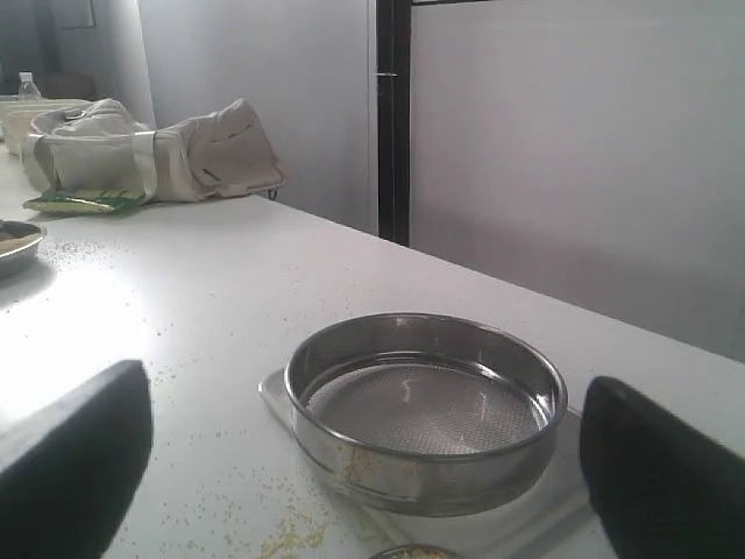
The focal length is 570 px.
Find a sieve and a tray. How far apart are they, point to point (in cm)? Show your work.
Sieve: pixel (427, 414), depth: about 49.3 cm
Tray: pixel (526, 526), depth: about 36.9 cm
Offset in the image plane: about 6.3 cm
Depth offset = 49.3 - 36.9 = 12.4 cm
Distance = sqrt(offset in the image plane^2 + depth offset^2) = sqrt(6.3^2 + 12.4^2) = 13.9 cm
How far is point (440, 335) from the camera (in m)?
0.562
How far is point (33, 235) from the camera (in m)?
0.916
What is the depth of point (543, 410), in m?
0.473
